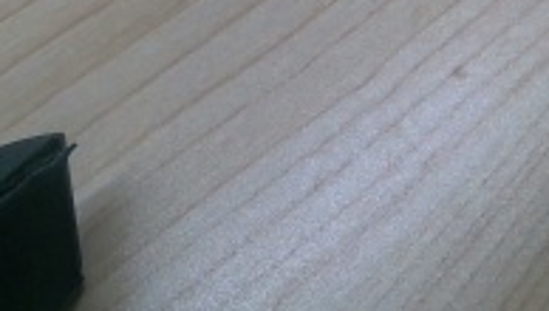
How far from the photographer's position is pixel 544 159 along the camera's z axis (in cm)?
10.2

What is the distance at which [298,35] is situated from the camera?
11.5 centimetres

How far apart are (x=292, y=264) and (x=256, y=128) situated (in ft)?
0.081

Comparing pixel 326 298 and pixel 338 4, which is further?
pixel 338 4

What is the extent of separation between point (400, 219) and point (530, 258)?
0.070 feet

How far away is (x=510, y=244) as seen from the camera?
97mm

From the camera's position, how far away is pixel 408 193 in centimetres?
10.1

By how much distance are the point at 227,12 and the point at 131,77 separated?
22 millimetres

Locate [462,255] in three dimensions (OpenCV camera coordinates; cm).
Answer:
(3.0, 1.6, 9.7)

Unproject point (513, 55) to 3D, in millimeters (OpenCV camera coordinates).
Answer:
(44, -19, 111)

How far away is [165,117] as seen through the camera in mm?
109

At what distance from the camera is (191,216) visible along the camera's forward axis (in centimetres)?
10.2

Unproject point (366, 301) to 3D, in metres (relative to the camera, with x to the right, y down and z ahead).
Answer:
(0.014, 0.022, 0.095)

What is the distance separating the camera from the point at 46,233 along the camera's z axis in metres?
0.079

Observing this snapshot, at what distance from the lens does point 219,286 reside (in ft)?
0.319

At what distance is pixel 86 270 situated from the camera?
3.91 inches

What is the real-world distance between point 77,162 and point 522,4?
8.7 centimetres

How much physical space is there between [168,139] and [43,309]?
37mm

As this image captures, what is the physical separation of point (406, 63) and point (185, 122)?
41 mm
